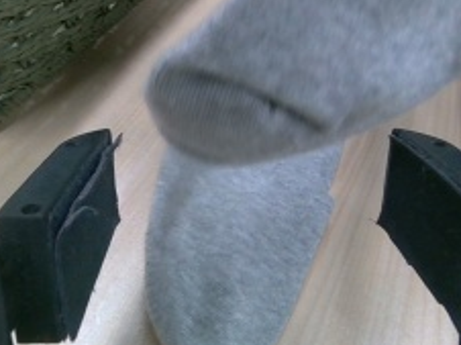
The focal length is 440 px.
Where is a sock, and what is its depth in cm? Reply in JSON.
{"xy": [239, 217], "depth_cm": 17.7}
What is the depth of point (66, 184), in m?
0.076
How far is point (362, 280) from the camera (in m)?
0.175
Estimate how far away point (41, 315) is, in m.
0.069
